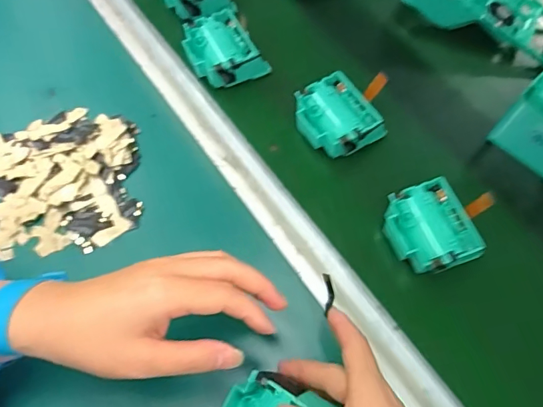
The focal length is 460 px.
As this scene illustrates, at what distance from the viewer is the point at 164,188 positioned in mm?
449

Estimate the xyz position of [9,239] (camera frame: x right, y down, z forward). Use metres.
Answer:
(-0.243, 0.033, 0.422)

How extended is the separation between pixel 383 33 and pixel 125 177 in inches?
13.60

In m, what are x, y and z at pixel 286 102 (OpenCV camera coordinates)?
(0.017, -0.111, 0.502)

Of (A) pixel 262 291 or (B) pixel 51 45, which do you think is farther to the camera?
(B) pixel 51 45

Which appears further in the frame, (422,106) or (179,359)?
(422,106)

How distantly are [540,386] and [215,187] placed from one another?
338 mm

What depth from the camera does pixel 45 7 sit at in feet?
2.21

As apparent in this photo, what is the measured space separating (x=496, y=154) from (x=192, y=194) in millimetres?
319

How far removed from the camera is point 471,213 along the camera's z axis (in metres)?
0.40

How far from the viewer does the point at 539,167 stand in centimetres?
43.9

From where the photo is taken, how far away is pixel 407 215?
0.40 meters

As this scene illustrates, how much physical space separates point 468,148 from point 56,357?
1.396ft

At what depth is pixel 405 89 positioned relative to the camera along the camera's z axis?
0.52m

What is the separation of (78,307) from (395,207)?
0.874 feet

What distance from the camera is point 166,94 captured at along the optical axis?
1.623 ft

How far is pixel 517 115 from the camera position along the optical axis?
0.44 m

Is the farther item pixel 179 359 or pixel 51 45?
pixel 51 45

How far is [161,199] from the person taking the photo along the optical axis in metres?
0.44

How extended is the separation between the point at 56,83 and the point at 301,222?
0.56m

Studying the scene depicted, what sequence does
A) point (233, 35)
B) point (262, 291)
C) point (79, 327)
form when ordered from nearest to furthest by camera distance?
point (79, 327) < point (262, 291) < point (233, 35)

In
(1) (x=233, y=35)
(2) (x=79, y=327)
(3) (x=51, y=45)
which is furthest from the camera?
(3) (x=51, y=45)

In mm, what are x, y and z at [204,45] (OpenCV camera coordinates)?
(-72, -170, 491)
